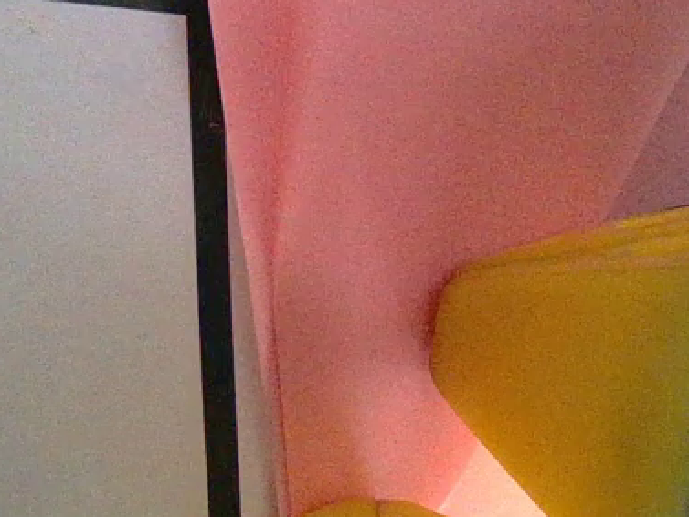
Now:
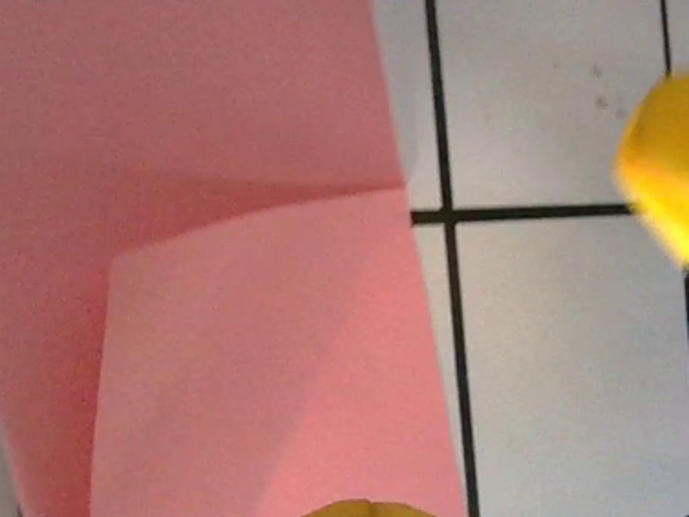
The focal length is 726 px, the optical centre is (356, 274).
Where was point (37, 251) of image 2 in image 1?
[248, 34]
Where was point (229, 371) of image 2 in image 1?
[481, 246]
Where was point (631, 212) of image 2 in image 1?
out of view
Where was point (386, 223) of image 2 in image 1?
[671, 65]
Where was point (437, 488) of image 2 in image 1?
out of view
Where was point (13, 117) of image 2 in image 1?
out of view
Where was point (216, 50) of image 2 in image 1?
out of view
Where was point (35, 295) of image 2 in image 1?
[243, 101]
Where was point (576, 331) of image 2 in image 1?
out of view
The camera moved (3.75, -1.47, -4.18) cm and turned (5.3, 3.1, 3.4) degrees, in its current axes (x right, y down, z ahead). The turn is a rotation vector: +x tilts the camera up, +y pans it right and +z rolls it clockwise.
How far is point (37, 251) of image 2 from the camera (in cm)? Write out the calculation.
Match in image 1: (248, 34)
Lens distortion: small
With the camera's turn undone = (248, 34) rotated by (-5.3, -3.1, -3.4) degrees = (199, 112)
Parallax in x = 199 - 37 = 162 px
Pixels from centre = 199 - 356 = -157 px
Depth = (focal length * move right - pixels from centre * move ahead) / parallax = (726 * 3.75 - (-157) * (-4.18)) / 162 = (2722.5 - 656.26) / 162 = 2066.24 / 162 = 12.8 cm
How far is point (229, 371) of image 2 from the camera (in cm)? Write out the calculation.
Match in image 1: (481, 246)
Lens distortion: small
With the camera's turn undone = (481, 246) rotated by (-5.3, -3.1, -3.4) degrees = (441, 307)
Parallax in x = 441 - 229 = 212 px
Pixels from centre = 441 - 356 = 85 px
Depth = (focal length * move right - pixels from centre * move ahead) / parallax = (726 * 3.75 - 85 * (-4.18)) / 212 = (2722.5 - (-355.3)) / 212 = 3077.8 / 212 = 14.5 cm
